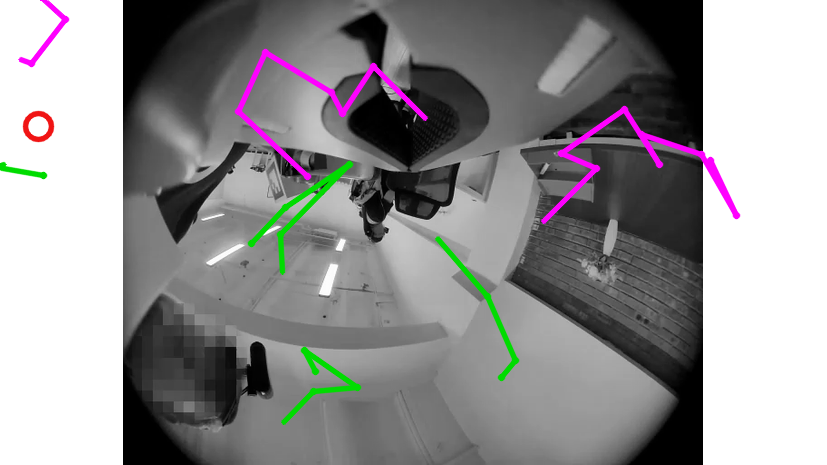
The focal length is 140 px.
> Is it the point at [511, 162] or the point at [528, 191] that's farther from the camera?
the point at [511, 162]
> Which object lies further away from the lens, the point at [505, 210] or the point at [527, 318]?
the point at [505, 210]
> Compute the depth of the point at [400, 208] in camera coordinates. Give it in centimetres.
80.8 cm
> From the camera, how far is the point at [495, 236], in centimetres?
81.3 cm
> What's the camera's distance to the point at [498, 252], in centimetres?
77.6 cm
